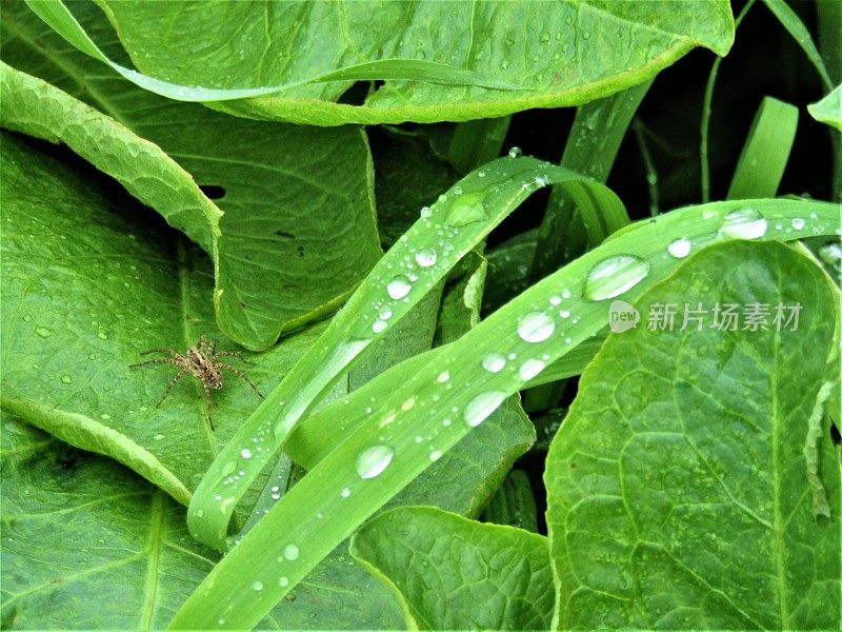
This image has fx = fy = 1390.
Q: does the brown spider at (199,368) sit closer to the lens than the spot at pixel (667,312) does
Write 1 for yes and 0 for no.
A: 0
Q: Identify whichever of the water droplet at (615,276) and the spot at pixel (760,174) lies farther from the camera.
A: The spot at pixel (760,174) lies farther out.
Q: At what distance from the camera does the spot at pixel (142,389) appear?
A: 19.3 centimeters, roughly.
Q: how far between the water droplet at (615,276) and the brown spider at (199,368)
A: About 6.0 centimeters.
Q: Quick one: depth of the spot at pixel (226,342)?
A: Depth: 20.2 centimeters.
